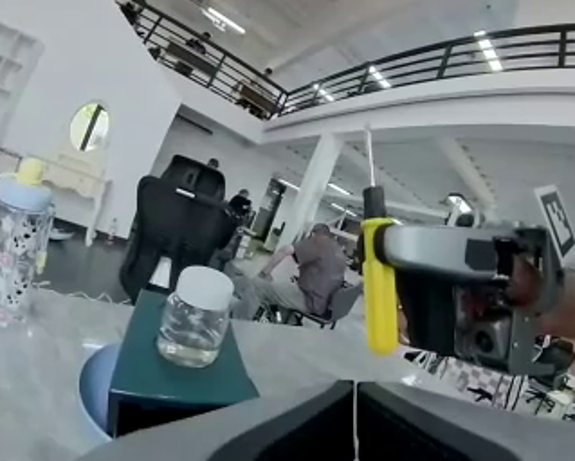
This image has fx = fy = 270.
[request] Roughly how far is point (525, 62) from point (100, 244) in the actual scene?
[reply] I get 16.2 feet.
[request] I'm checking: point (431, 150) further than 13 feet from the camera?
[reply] no
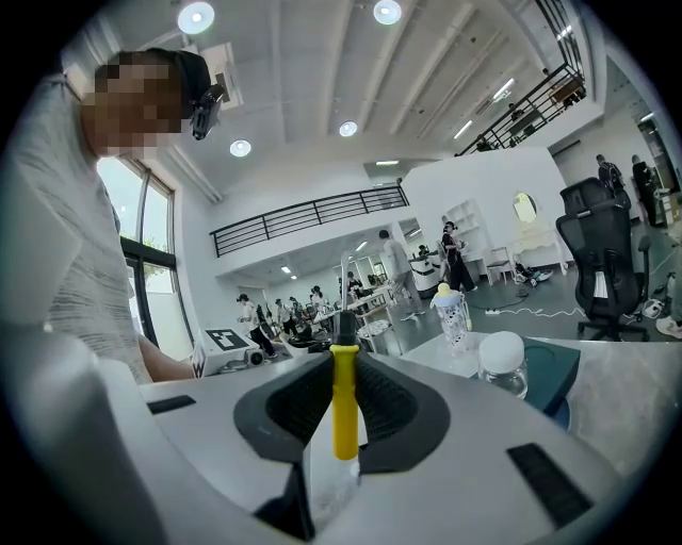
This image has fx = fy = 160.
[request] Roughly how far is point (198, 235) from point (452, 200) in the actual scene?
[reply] I get 20.1 feet.
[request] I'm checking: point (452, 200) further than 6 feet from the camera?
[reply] yes
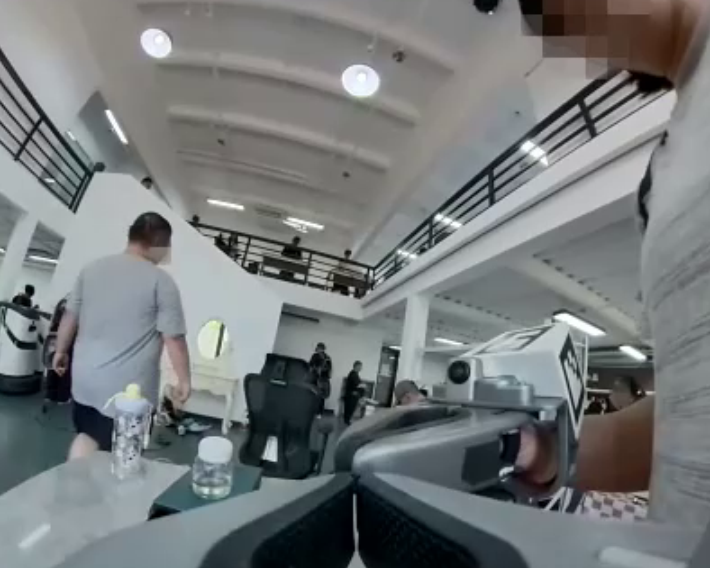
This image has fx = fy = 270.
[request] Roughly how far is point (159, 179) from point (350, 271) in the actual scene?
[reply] I get 16.6 feet.
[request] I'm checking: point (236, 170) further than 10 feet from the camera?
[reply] yes
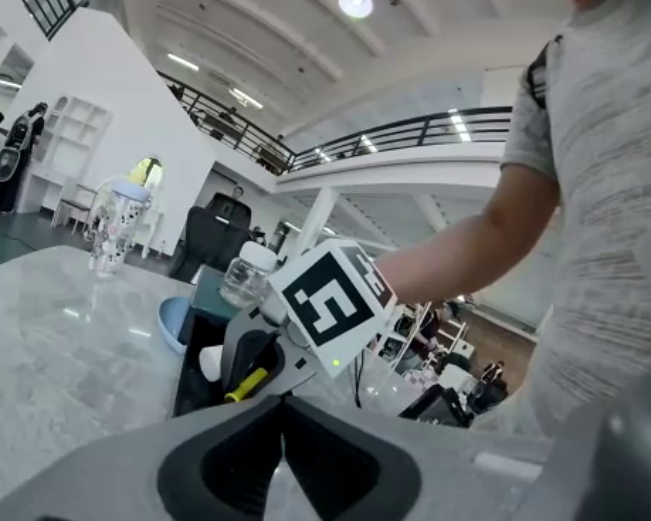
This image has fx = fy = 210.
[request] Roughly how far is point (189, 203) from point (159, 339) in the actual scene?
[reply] I get 12.3 feet.
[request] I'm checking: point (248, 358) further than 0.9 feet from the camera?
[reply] no
